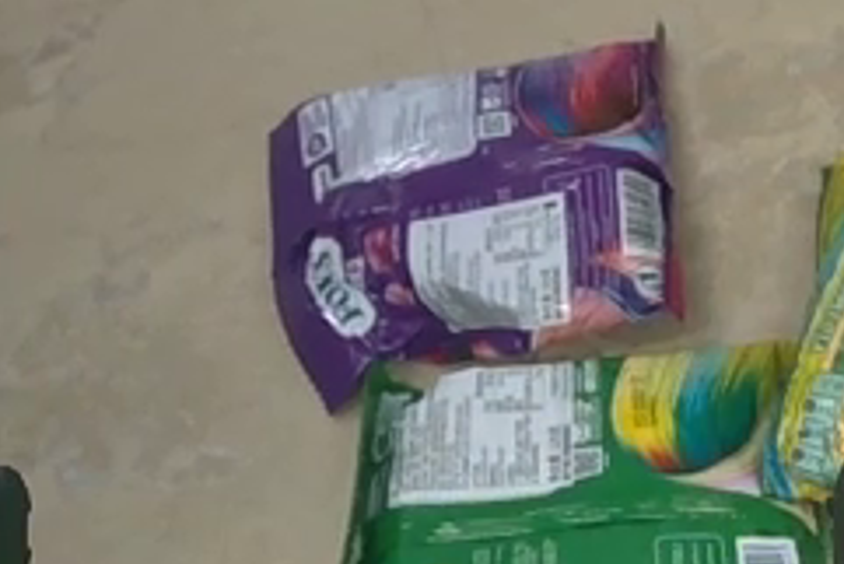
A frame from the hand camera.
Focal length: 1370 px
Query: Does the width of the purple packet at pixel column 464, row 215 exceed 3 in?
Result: yep
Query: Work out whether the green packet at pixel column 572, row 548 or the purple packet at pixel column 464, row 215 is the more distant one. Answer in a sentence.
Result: In this photo, of the green packet at pixel column 572, row 548 and the purple packet at pixel column 464, row 215, the more distant one is the purple packet.
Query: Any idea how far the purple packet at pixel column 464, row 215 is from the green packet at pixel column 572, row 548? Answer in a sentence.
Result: The green packet at pixel column 572, row 548 lies at a distance from the purple packet at pixel column 464, row 215 of about 0.134 m.
